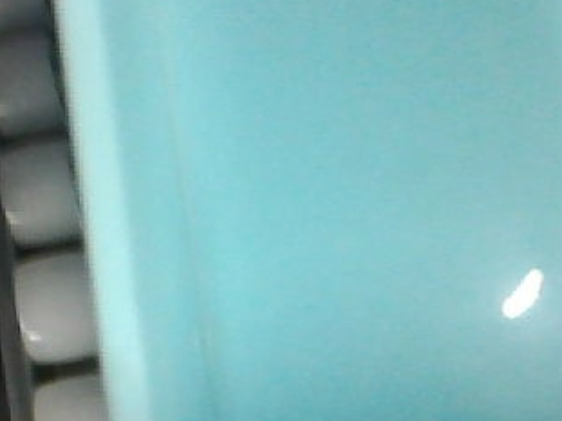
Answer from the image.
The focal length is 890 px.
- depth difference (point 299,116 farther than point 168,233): 6.0 cm
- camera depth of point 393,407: 21.1 cm
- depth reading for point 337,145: 22.1 cm
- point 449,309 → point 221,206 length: 5.9 cm
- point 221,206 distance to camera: 21.9 cm
